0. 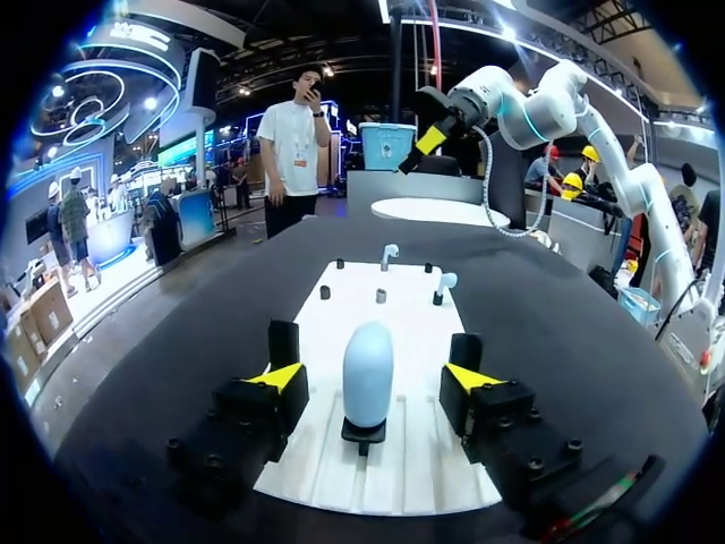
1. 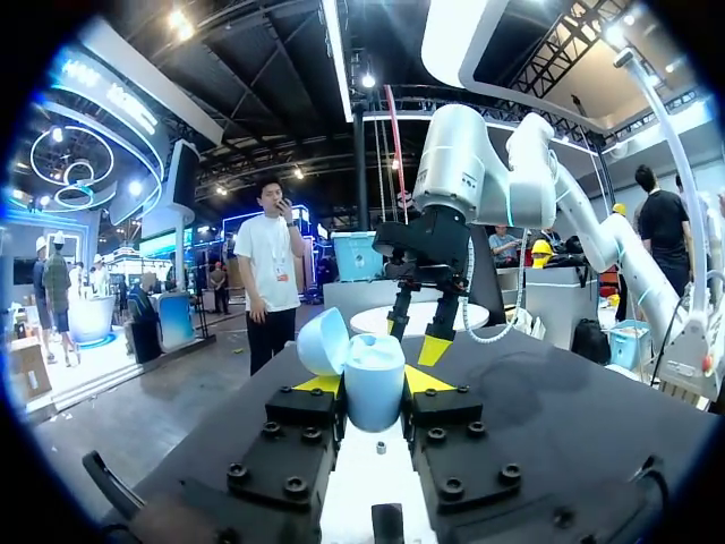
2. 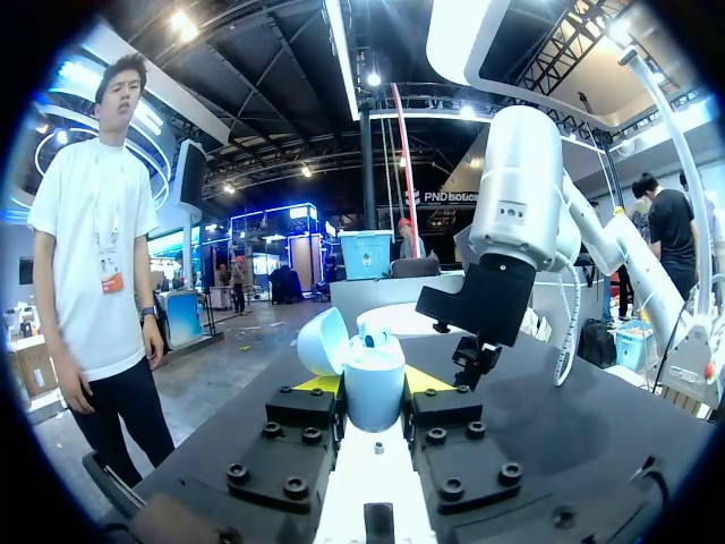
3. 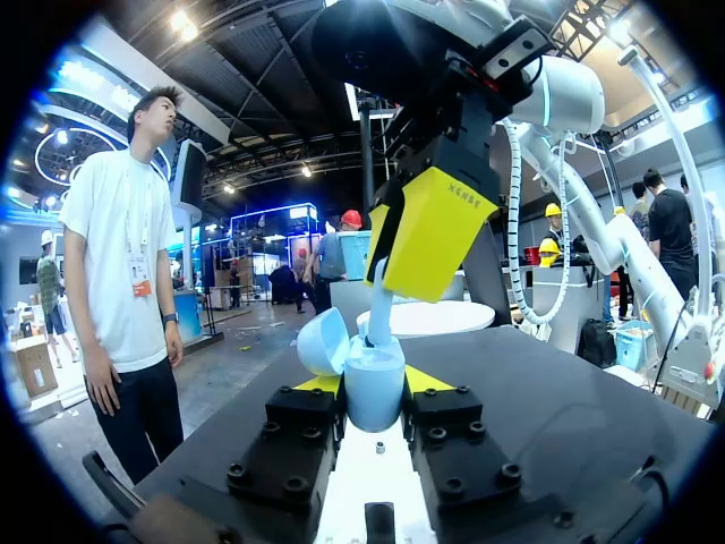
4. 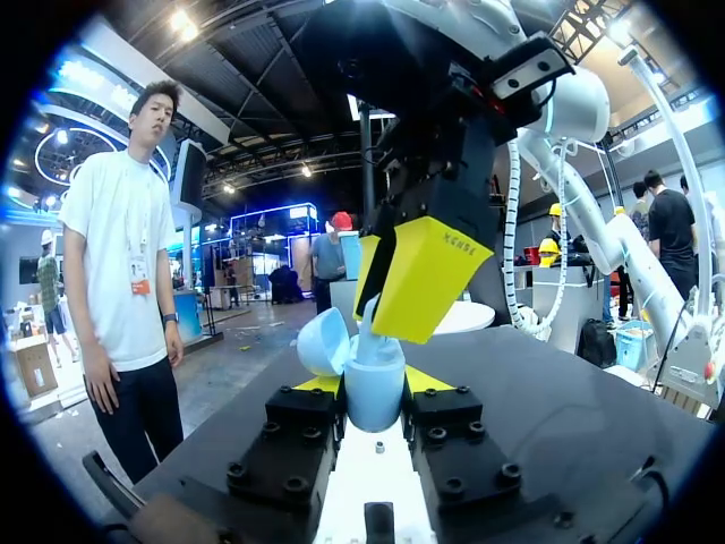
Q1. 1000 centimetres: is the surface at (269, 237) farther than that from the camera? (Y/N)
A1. N

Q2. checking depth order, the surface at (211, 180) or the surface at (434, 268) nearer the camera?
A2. The surface at (434, 268), I think.

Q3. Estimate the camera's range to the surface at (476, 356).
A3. Maybe 47.4 centimetres.

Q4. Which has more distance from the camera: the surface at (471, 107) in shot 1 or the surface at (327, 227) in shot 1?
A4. Probably the surface at (327, 227) in shot 1.

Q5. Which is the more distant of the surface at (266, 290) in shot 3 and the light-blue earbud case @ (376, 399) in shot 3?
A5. The farther one is the surface at (266, 290) in shot 3.

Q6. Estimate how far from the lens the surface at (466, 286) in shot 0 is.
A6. Roughly 29.4 centimetres.

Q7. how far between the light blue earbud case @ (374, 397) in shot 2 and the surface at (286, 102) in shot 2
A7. Roughly 549.6 centimetres in a straight line.

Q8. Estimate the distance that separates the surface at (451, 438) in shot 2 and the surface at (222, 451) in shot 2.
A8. It comes to 28.8 centimetres.

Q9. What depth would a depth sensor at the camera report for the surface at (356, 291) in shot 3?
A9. Approximately 137.5 centimetres.

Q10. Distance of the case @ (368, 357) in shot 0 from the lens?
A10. That's 9.7 centimetres.

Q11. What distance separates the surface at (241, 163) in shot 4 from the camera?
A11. It's 533.4 centimetres away.

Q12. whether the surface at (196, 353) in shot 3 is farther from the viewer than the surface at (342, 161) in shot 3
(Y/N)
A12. N

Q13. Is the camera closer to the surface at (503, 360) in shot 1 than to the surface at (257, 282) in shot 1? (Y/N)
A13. Y

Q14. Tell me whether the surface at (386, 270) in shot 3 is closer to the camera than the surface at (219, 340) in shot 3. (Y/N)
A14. Y

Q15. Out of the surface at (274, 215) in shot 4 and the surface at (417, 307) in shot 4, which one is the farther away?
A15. It would be the surface at (274, 215) in shot 4.

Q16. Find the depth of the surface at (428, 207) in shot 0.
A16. 100.2 centimetres, roughly.

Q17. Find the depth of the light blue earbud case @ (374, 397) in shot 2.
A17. Maybe 9.8 centimetres.

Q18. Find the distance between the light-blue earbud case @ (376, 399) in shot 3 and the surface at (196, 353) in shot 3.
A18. Somewhere around 326.0 centimetres.

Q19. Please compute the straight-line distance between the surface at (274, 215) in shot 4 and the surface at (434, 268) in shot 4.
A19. approx 616.0 centimetres

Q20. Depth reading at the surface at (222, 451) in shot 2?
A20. Around 18.7 centimetres.

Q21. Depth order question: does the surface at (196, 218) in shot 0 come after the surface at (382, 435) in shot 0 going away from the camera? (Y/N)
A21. Y

